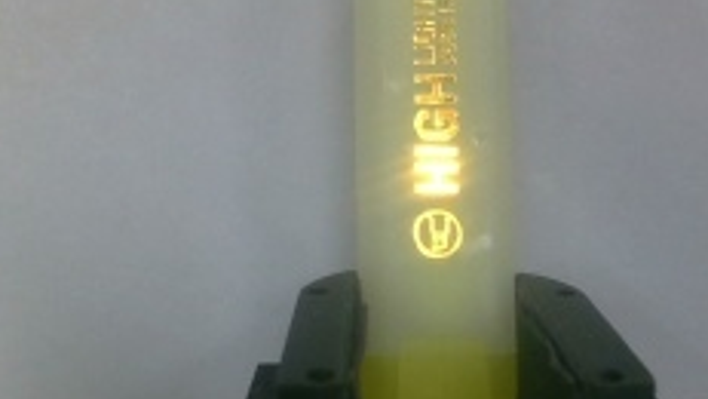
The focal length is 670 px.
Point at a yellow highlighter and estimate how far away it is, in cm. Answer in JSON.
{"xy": [433, 139], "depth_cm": 8.5}
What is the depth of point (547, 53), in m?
0.125
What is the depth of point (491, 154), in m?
0.085
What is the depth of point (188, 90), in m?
0.120
